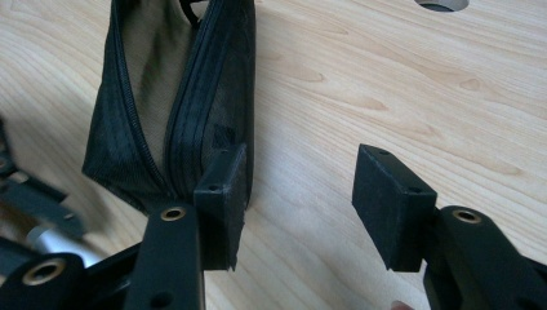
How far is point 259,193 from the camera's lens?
15.9 centimetres

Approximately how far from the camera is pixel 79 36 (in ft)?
0.863

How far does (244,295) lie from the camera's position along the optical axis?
0.130 m

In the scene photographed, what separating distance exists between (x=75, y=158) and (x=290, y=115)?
0.143 metres

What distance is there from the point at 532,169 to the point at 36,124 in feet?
1.055

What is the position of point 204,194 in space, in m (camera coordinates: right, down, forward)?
(-0.017, 0.010, 0.069)

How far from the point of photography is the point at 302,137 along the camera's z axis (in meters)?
0.181

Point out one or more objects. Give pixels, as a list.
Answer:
- pouch (174, 110)

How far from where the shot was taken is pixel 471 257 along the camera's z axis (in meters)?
0.055

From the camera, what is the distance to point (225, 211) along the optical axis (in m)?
0.071

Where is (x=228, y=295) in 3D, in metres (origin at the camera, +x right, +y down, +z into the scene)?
(-0.021, 0.065, 0.130)

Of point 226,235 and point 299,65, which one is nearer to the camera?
point 226,235

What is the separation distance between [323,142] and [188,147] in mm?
106

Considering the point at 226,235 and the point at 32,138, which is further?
the point at 32,138

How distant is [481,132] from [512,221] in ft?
0.195

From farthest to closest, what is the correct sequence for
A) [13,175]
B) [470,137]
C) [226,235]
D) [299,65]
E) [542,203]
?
1. [299,65]
2. [470,137]
3. [542,203]
4. [13,175]
5. [226,235]

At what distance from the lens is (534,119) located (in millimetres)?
181

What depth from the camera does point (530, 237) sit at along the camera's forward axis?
0.139 meters
